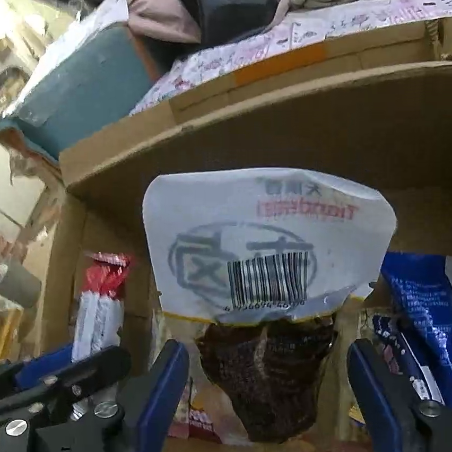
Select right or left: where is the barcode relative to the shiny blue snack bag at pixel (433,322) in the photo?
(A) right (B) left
B
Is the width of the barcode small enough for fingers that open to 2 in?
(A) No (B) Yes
B
